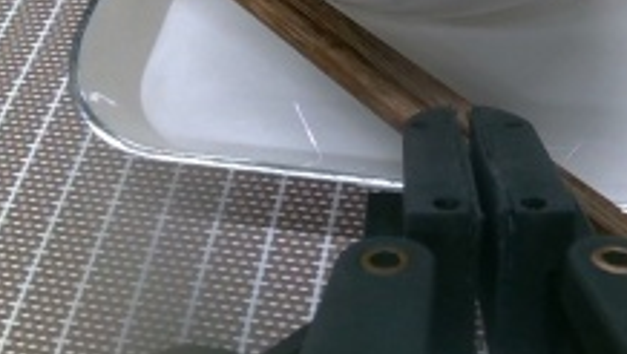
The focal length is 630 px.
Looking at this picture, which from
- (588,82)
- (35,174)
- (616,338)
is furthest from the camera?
(35,174)

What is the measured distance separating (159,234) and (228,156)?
2.2 cm

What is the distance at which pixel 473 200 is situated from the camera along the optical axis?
7.8cm

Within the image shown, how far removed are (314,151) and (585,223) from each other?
0.257 ft

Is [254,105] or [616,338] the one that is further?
[254,105]

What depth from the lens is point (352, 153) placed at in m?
0.141

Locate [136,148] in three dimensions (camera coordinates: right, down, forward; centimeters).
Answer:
(-3.5, -0.6, 13.3)

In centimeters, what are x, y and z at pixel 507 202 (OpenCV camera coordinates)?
(2.4, 0.3, 7.6)

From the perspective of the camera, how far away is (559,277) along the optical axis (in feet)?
0.234

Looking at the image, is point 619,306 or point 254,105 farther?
point 254,105

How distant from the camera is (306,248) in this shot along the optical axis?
136 millimetres

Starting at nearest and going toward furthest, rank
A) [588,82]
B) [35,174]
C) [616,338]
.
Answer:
1. [616,338]
2. [588,82]
3. [35,174]

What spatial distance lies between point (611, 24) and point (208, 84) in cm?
9.9

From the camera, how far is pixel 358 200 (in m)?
0.137

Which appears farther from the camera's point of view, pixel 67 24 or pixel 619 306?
pixel 67 24

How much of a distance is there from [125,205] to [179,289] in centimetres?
2.5

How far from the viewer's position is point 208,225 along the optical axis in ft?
0.470

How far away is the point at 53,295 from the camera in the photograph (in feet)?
0.475

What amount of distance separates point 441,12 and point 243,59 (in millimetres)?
59

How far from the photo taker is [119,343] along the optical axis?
0.450ft

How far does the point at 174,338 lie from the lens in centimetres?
13.5

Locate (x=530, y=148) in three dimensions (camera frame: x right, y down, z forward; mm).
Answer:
(31, -4, 86)
